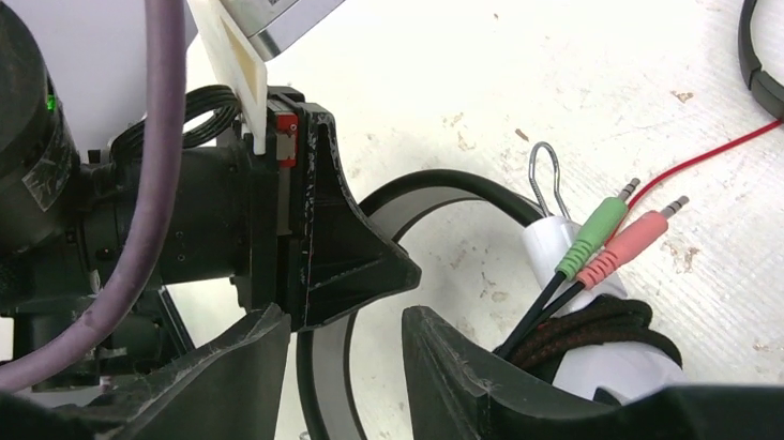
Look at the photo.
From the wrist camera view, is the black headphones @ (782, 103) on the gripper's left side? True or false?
false

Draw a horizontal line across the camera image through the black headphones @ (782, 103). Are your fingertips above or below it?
below

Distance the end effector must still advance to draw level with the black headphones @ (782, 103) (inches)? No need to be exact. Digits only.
5

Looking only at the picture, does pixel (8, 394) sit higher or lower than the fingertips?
lower

